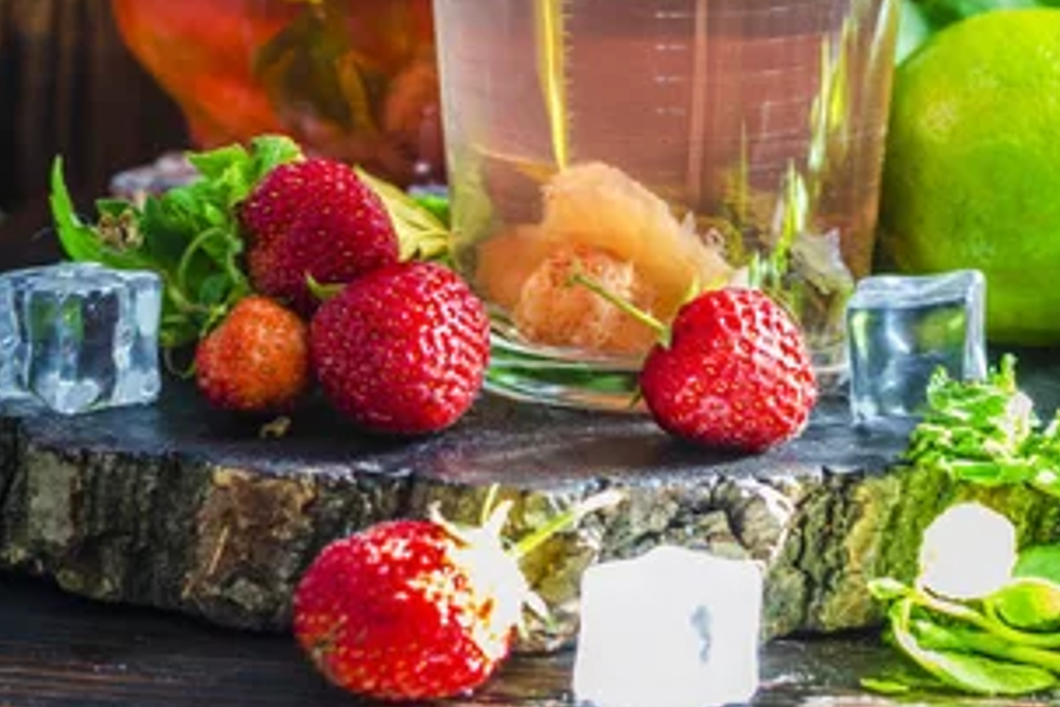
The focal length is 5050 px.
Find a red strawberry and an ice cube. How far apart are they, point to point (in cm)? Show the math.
Red strawberry: at (411, 610), depth: about 74.7 cm
Ice cube: at (669, 635), depth: about 75.3 cm
Offset in the image plane: about 3.9 cm
Depth offset = 75.3 - 74.7 = 0.6 cm
Total distance = sqrt(offset in the image plane^2 + depth offset^2) = sqrt(3.9^2 + 0.6^2) = 3.9 cm
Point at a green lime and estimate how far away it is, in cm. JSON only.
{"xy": [1040, 173], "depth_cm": 87.6}
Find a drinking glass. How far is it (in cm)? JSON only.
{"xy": [662, 71], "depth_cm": 83.1}
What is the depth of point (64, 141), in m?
1.102
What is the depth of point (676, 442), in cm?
80.6
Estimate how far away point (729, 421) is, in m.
0.794
